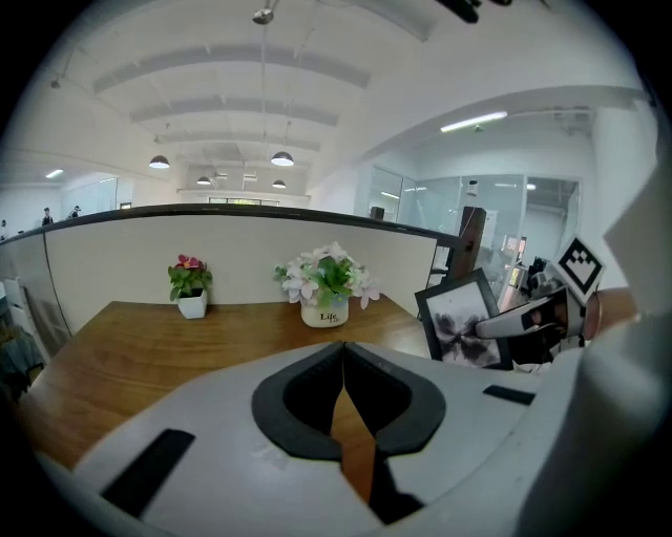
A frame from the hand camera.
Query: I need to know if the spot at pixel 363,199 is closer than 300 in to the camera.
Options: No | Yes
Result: Yes
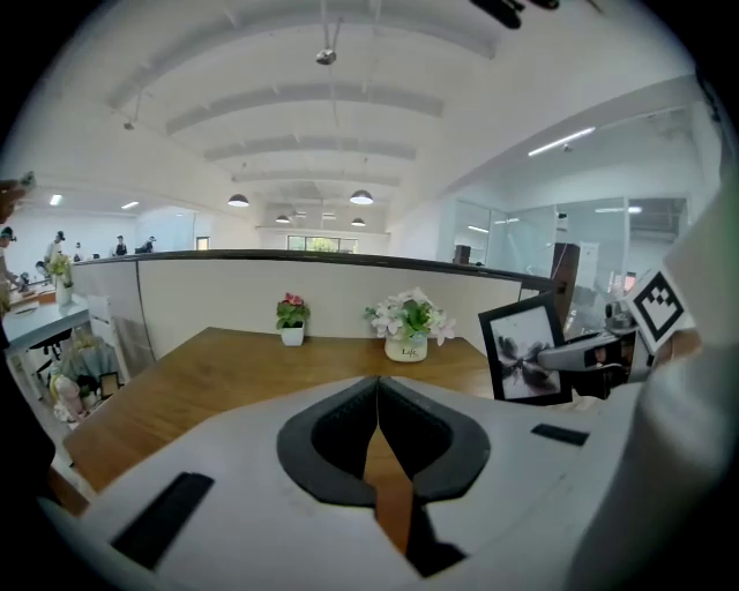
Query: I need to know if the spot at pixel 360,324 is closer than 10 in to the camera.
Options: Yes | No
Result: No
